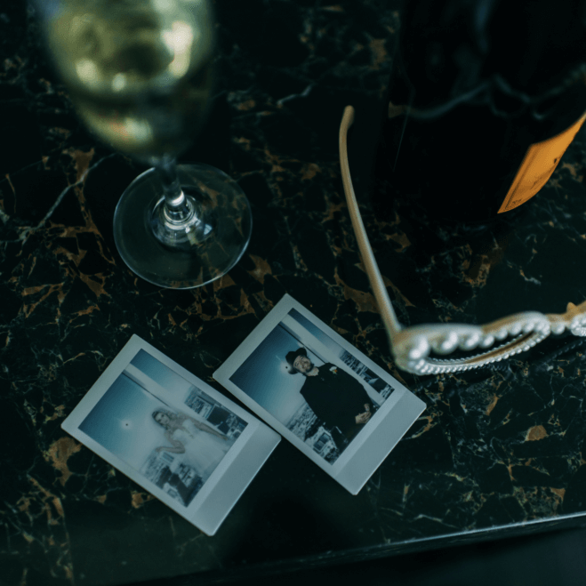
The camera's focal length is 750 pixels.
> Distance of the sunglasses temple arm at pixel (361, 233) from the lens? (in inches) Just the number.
13.0
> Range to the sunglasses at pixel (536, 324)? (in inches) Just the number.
11.7
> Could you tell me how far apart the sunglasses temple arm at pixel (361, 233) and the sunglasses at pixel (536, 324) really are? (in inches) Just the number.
3.3
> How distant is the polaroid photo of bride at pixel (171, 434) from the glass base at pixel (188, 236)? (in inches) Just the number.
3.9
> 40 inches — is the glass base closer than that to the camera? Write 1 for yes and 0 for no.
1
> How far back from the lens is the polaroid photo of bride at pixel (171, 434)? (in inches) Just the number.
14.1
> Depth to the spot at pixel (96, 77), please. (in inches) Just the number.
10.6
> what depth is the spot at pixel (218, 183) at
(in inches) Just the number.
15.3
